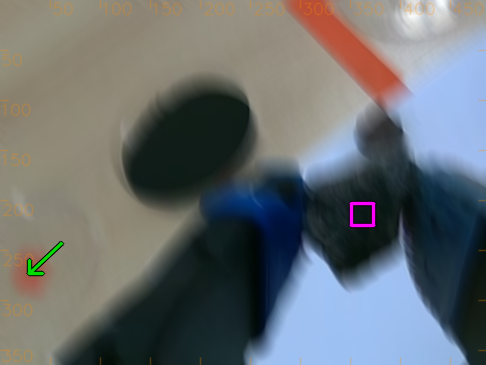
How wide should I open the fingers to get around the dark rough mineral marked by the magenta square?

Close to 2.8 centimetres.

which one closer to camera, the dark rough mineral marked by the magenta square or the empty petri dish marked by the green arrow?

It's the dark rough mineral.

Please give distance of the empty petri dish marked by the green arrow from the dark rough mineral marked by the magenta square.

Roughly 25.8 centimetres.

